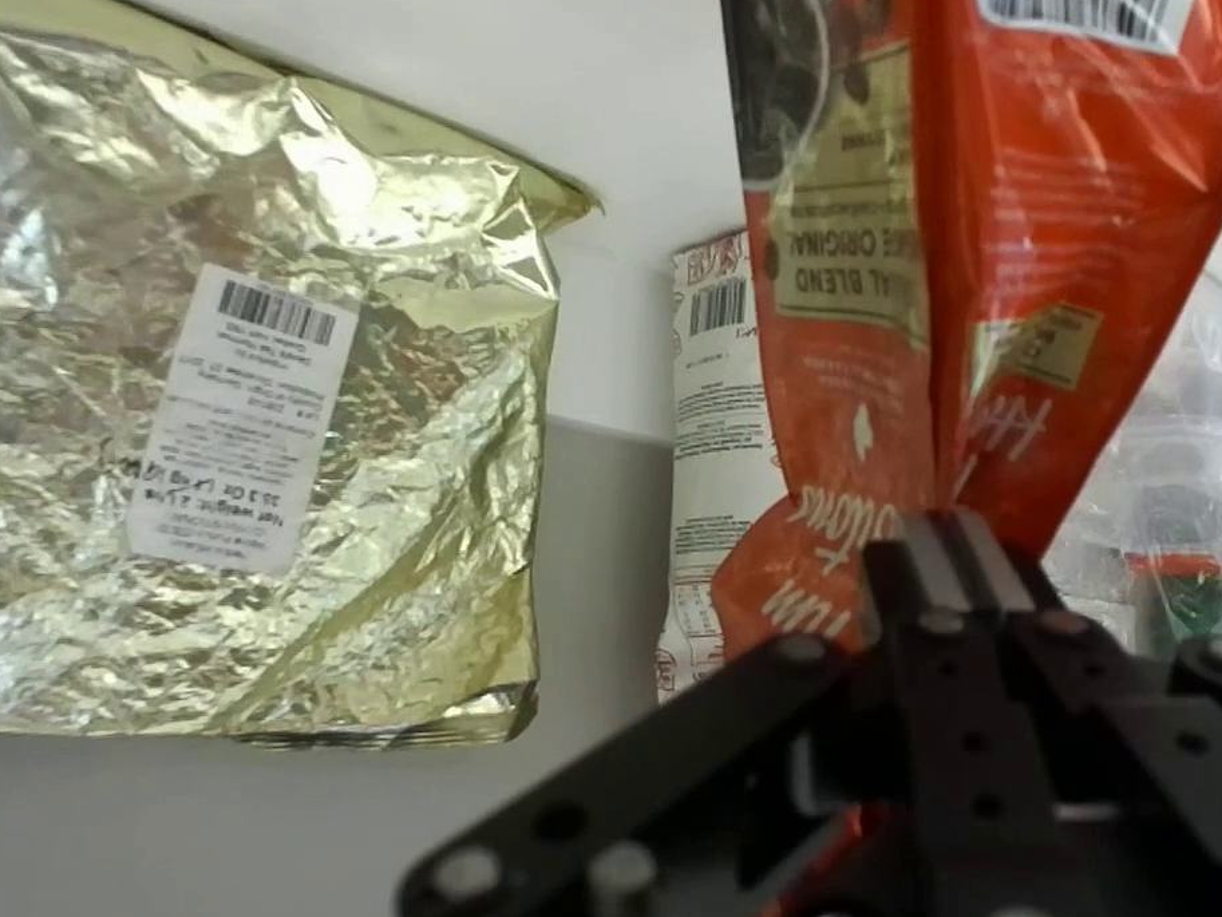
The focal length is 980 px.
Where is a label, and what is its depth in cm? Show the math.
Position in the image: (222, 487)
Opposite edges: (203, 563), (276, 288)
Size in pixels = √((276 − 203)² + (563 − 288)²) = 285 px
True size ≈ 10.7 cm
Distance from the camera = focal length × true size ÷ size in pixels = 980 × 10.7 ÷ 285 = 36.8 cm
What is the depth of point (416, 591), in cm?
42.0
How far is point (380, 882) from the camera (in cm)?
43.3
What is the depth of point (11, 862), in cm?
35.2
